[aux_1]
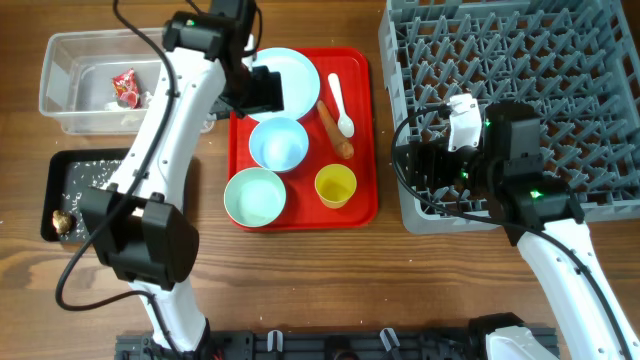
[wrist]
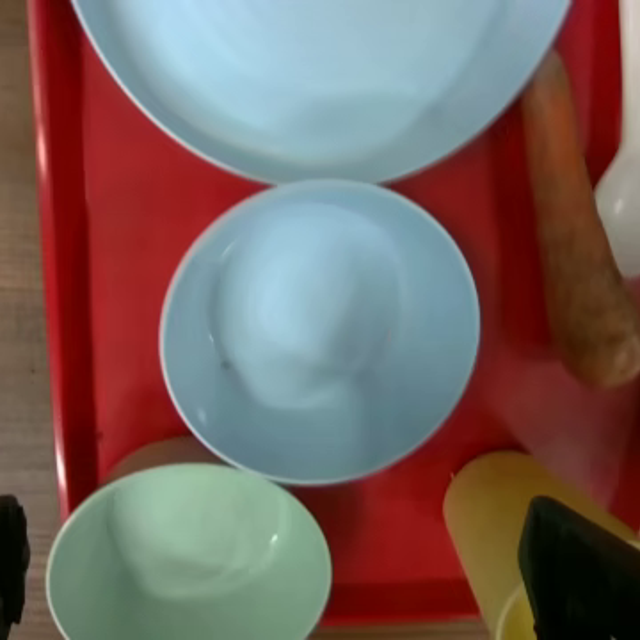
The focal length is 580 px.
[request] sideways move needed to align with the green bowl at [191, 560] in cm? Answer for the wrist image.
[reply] Left: 4.4cm.
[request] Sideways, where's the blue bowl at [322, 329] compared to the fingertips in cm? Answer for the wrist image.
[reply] Right: 2.0cm.
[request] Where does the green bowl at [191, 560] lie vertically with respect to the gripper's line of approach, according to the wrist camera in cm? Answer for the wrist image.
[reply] Down: 16.4cm.
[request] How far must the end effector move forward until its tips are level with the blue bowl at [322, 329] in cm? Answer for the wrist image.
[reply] 16.0cm.
